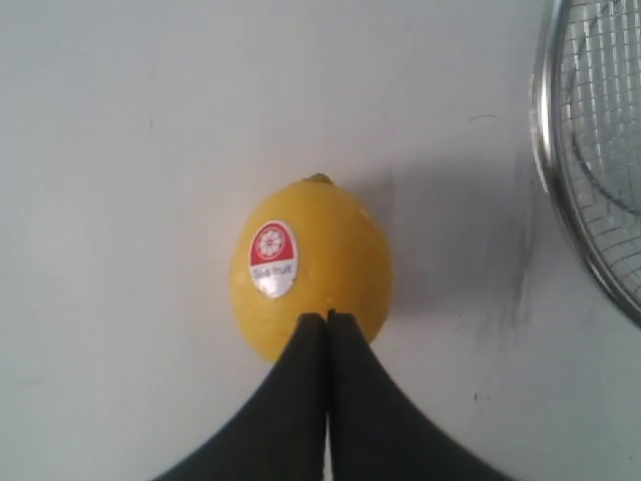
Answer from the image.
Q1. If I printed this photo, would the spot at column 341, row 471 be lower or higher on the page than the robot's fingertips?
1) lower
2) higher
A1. 1) lower

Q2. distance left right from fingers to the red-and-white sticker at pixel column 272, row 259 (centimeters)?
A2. left 1.6 cm

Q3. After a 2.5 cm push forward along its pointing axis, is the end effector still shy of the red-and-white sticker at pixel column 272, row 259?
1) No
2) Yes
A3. 2) Yes

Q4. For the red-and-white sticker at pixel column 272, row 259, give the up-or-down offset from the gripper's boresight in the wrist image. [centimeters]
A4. up 0.7 cm

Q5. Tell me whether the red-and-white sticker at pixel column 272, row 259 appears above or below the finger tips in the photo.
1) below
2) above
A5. 2) above

